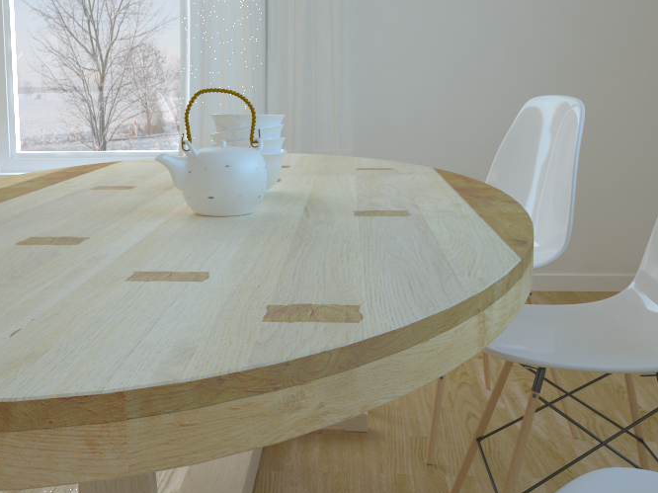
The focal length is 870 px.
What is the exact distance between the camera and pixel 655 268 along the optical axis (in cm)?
182

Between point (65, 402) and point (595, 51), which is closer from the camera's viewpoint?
point (65, 402)

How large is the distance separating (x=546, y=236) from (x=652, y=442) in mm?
594

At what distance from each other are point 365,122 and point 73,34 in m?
1.43

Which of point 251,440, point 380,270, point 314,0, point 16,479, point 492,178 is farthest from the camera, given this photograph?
point 314,0

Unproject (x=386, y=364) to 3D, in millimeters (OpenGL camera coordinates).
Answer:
(50, -103, -786)

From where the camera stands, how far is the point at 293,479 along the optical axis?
7.03ft

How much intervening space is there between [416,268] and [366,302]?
176 millimetres

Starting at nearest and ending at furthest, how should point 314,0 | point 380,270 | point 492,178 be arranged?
point 380,270 < point 492,178 < point 314,0

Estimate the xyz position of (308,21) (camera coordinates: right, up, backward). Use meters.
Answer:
(-0.09, 0.98, -3.77)

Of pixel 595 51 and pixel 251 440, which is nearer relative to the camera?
pixel 251 440

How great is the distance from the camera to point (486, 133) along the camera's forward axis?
12.9ft

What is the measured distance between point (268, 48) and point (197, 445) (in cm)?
329

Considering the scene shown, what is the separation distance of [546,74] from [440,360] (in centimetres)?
325

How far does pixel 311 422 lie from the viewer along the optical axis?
0.73 meters

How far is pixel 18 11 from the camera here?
13.0 ft

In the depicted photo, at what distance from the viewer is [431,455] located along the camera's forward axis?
7.34 feet

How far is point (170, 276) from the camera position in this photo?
99cm

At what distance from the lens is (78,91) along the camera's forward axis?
4.02 metres

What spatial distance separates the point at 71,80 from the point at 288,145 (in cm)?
110

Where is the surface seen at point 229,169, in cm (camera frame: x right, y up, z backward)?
(-16, 12, -140)

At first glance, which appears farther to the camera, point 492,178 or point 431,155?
point 431,155

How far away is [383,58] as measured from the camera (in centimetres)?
387
